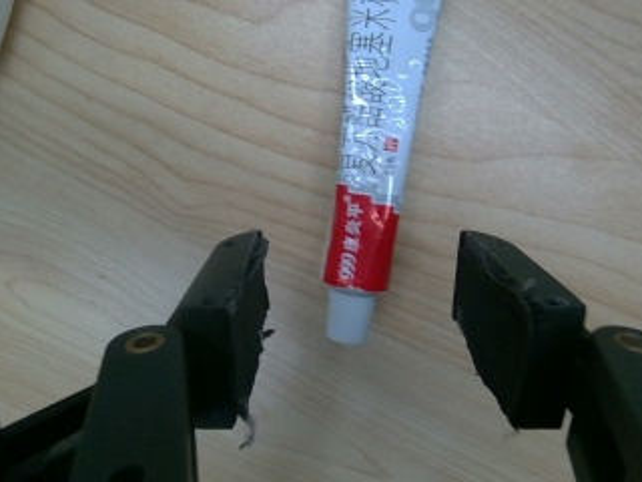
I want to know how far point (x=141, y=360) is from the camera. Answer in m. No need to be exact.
Point (x=141, y=360) sits about 0.06 m away.
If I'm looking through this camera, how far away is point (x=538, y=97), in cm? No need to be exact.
13 cm.
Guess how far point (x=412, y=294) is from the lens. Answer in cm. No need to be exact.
Estimated at 15 cm.
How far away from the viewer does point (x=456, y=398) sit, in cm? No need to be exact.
About 15 cm.
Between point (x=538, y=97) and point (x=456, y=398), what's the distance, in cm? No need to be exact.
10 cm or so.
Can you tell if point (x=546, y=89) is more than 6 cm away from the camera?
Yes
